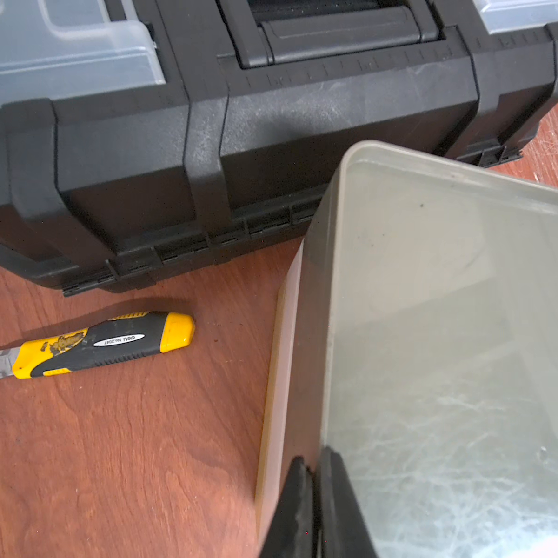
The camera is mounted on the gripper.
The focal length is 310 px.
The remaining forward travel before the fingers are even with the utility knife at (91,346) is 14.3 centimetres.
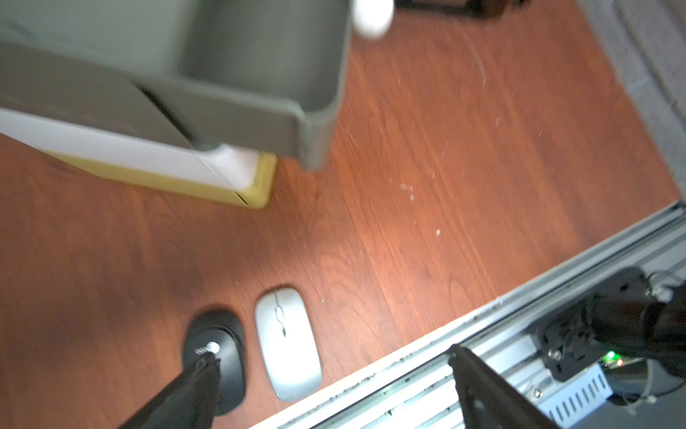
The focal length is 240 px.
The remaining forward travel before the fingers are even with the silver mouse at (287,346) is 10.9 centimetres.
